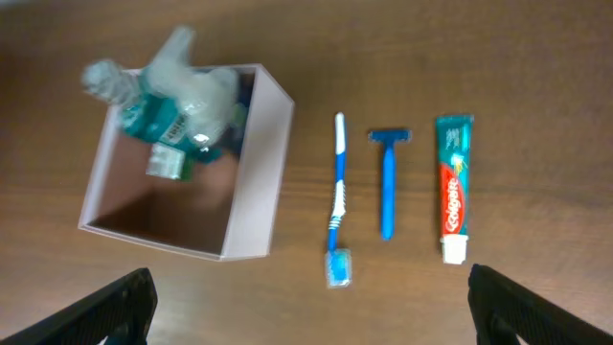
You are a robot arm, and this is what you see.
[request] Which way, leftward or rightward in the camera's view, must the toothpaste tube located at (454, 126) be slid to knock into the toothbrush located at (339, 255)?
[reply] leftward
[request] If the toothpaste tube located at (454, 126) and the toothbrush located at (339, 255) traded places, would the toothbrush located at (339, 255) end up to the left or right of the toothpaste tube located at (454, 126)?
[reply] right
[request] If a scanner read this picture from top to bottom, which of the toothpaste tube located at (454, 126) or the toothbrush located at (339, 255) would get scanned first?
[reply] the toothpaste tube
